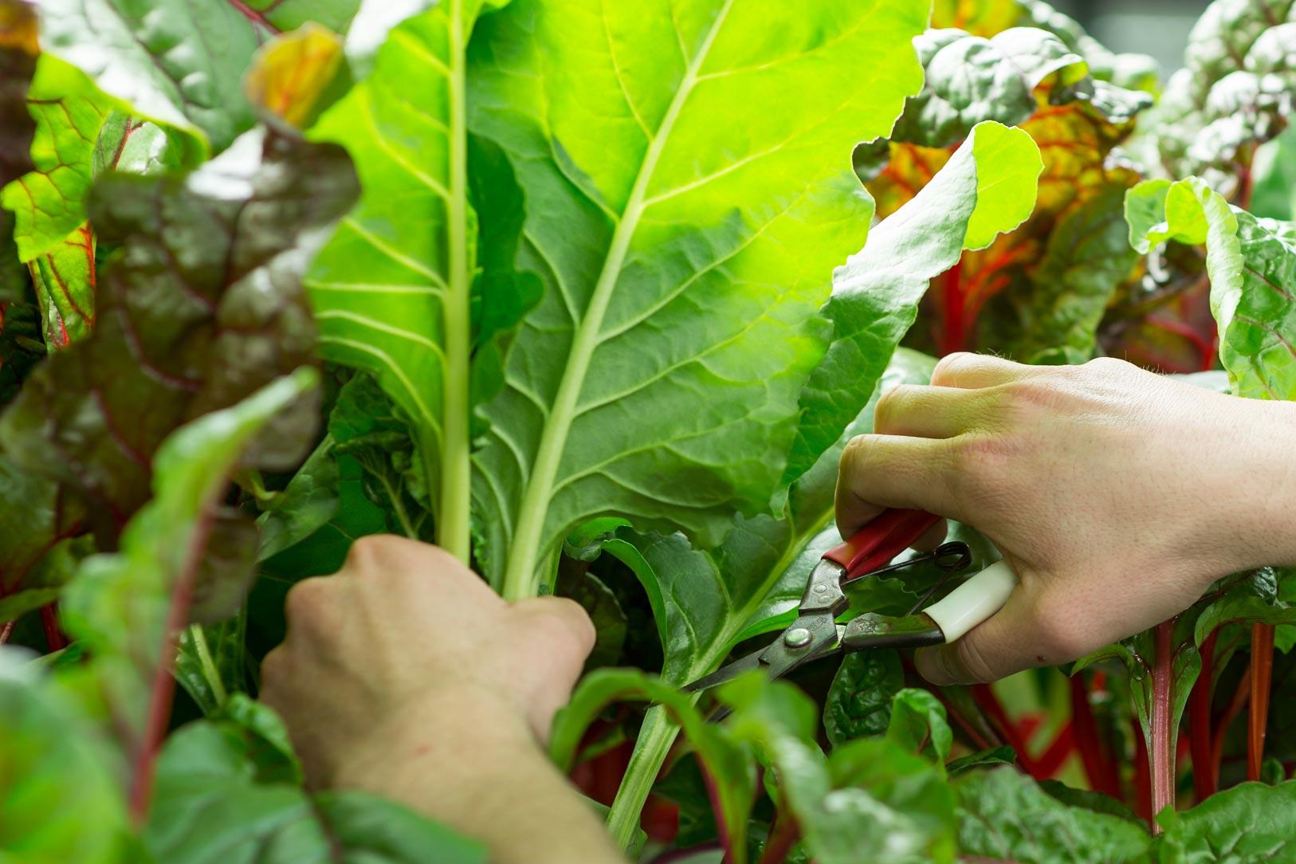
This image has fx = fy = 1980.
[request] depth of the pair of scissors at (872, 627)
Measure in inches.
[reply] 20.5 in
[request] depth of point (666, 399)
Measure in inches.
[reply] 19.3 in
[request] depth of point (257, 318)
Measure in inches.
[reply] 15.8 in
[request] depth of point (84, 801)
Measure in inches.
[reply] 12.4 in
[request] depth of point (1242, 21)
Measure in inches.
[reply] 26.5 in
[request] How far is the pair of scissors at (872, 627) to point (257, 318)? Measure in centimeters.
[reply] 18.6 cm
